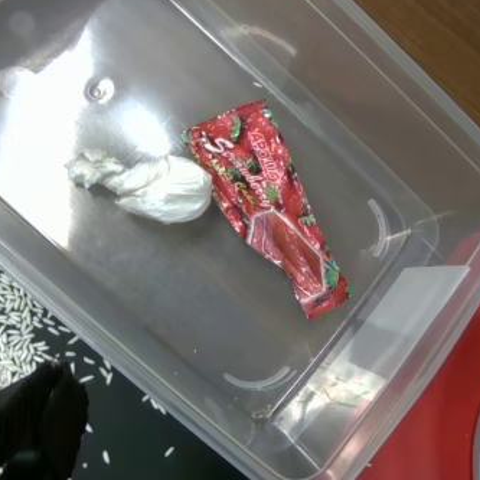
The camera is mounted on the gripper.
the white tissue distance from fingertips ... 7 inches
